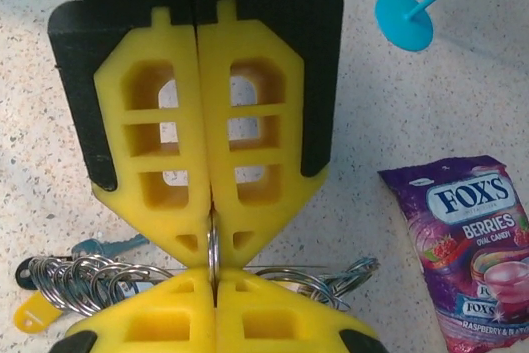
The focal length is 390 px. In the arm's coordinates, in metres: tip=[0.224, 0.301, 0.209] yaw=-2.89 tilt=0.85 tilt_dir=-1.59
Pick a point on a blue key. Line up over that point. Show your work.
Blue key: pixel (104, 247)
Going straight down, the gripper lands at: (132, 286)
Offset right in the image ≈ -0.020 m
Offset up in the image ≈ 0.026 m
Image right, in the arm's axes = (cos(yaw), sin(yaw)) = (cos(-2.89), sin(-2.89)) = (-0.969, -0.249)
Image up, in the arm's axes = (-sin(yaw), cos(yaw)) = (0.249, -0.969)
Move = offset right × image right + offset up × image up = -0.020 × (-0.969, -0.249) + 0.026 × (0.249, -0.969) = (0.026, -0.020) m
New position = tip + move = (0.224, 0.301) + (0.026, -0.020) = (0.250, 0.281) m
Length of the move = √(0.026² + (-0.020)²) = 0.033 m
Lined up to begin with (within 0.02 m)? 0.033 ≥ 0.02, so no
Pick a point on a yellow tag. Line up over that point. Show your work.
Yellow tag: pixel (34, 312)
Going straight down, the gripper lands at: (132, 286)
Offset right in the image ≈ -0.061 m
Offset up in the image ≈ -0.015 m
Image right, in the arm's axes = (cos(yaw), sin(yaw)) = (cos(-2.89), sin(-2.89)) = (-0.969, -0.249)
Image up, in the arm's axes = (-sin(yaw), cos(yaw)) = (0.249, -0.969)
Move = offset right × image right + offset up × image up = -0.061 × (-0.969, -0.249) + (-0.015) × (0.249, -0.969) = (0.055, 0.030) m
New position = tip + move = (0.224, 0.301) + (0.055, 0.030) = (0.279, 0.331) m
Length of the move = √(0.055² + 0.030²) = 0.063 m
Lined up to begin with (within 0.02 m)? 0.063 ≥ 0.02, so no
